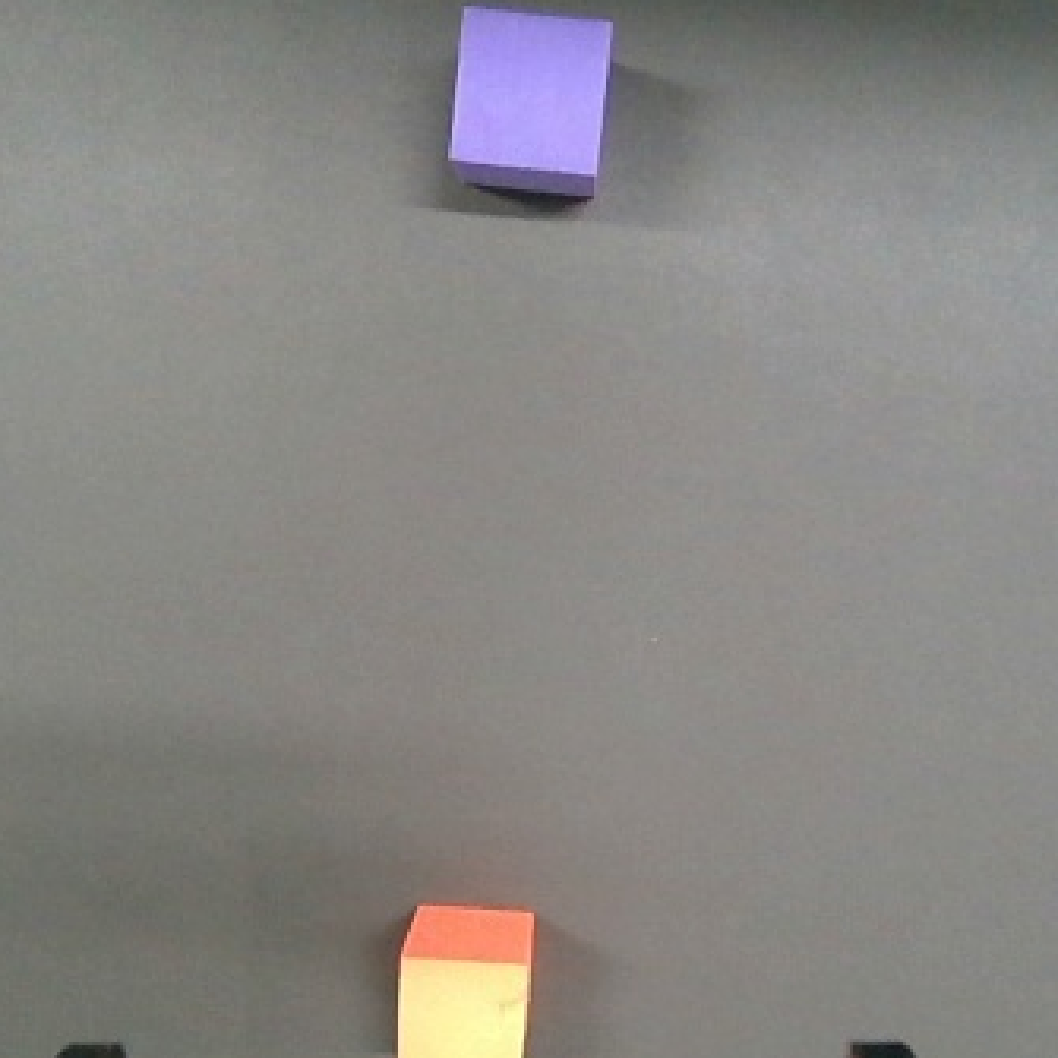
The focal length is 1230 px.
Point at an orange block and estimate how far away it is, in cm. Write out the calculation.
Location: (465, 999)
Edges: (395, 990), (531, 998)
Span in pixels = sqrt((531 - 395)^2 + (998 - 990)^2) = 136 px
Real span: about 6.4 cm
Distance from the camera = focal length * real span / span in pixels = 1230 * 6.4 / 136 = 57.9 cm
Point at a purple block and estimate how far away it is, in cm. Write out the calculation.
Location: (535, 99)
Edges: (453, 96), (607, 115)
Span in pixels = sqrt((607 - 453)^2 + (115 - 96)^2) = 155 px
Real span: about 6.3 cm
Distance from the camera = focal length * real span / span in pixels = 1230 * 6.3 / 155 = 50.0 cm
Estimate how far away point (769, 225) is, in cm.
55.7
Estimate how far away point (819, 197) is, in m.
0.55
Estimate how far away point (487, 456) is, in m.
0.58
